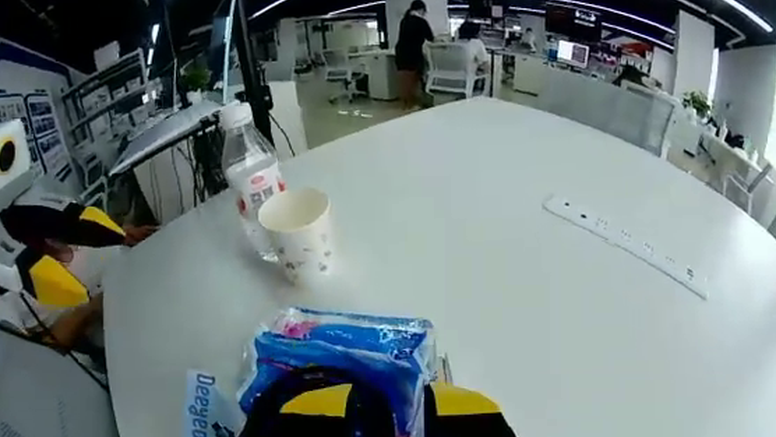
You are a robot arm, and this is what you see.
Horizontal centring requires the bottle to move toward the right.
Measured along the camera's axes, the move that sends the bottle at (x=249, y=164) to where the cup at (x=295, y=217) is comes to 38 mm to the right, 47 mm down and 36 mm forward.
